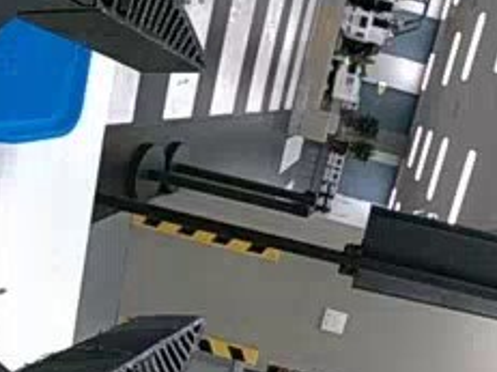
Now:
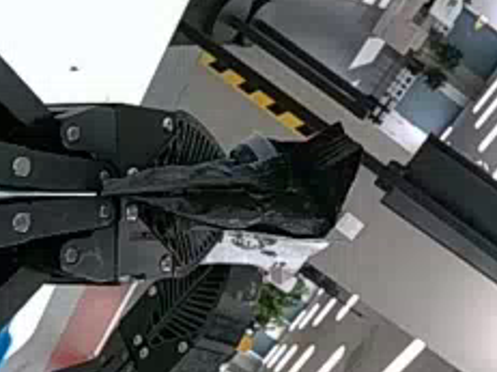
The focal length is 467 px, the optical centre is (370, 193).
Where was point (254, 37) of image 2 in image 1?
[178, 181]
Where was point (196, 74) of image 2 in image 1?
[133, 236]
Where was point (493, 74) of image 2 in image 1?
[412, 126]
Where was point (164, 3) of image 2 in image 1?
[72, 198]
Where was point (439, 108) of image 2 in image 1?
[378, 175]
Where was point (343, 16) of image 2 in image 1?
[255, 130]
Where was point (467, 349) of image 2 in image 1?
out of view
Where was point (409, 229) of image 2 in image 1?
[391, 300]
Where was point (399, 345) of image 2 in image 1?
out of view
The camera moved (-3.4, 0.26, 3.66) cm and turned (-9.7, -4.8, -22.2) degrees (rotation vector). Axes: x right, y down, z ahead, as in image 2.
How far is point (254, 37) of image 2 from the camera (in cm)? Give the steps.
Match in image 1: (178, 181)
Lens distortion: small
Without the rotation = (178, 181) rotated by (9.7, 4.8, 22.2) degrees = (250, 39)
Parallax in x = 250 - 254 = -4 px, too small to triangulate
Estimated depth: about 237.8 cm
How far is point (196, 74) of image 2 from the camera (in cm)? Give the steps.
Match in image 1: (133, 236)
Lens distortion: small
Without the rotation = (133, 236) rotated by (9.7, 4.8, 22.2) degrees = (193, 75)
Parallax in x = 193 - 196 = -3 px, too small to triangulate
Estimated depth: about 242.8 cm
